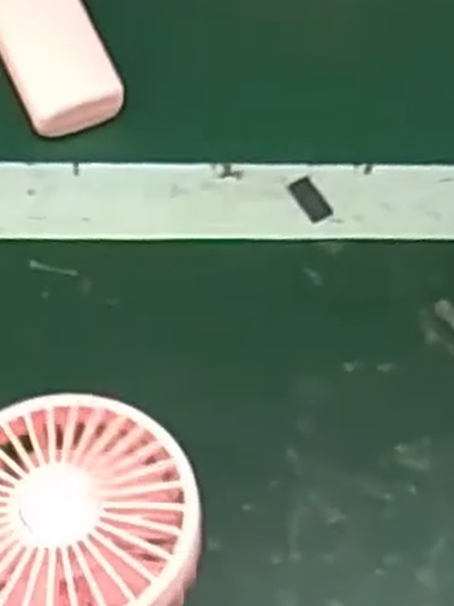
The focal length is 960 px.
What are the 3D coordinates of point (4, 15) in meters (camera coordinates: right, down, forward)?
(-0.107, -0.135, 0.481)

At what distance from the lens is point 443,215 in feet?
1.508

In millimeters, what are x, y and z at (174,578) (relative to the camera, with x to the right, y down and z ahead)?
(-16, 85, 288)

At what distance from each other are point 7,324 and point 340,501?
0.158m

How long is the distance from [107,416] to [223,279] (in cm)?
12.6

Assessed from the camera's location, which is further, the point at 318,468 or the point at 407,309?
the point at 407,309

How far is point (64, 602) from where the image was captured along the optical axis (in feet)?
0.913

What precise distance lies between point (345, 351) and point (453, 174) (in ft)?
0.348

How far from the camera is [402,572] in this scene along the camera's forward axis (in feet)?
1.232

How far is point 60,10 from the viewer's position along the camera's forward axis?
0.482m

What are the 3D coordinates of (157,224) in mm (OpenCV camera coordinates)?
(-31, -34, 442)

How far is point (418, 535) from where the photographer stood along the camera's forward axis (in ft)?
1.259

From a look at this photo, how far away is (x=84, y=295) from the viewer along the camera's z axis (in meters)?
0.419

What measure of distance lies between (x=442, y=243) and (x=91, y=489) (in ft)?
0.735

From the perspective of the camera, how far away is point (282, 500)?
0.387 m

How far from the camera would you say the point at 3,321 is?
1.333 ft

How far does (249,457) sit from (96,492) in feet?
0.348

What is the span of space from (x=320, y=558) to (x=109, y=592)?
0.390ft

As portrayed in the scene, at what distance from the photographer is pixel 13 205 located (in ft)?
1.432
